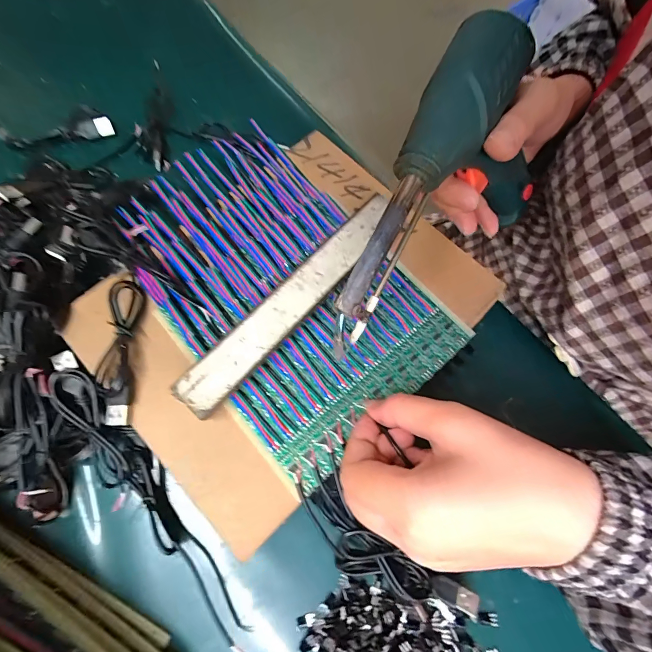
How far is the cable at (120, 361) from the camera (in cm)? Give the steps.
Opposite edges: (128, 278), (108, 426)
True span ~ 9.8 cm
Span in pixels = sqrt((128 - 108)**2 + (426 - 278)**2) = 149 px
Focal length ~ 340 px
Distance from the camera = focal length * true span / span in pixels = 340 * 9.8 / 149 = 22.4 cm
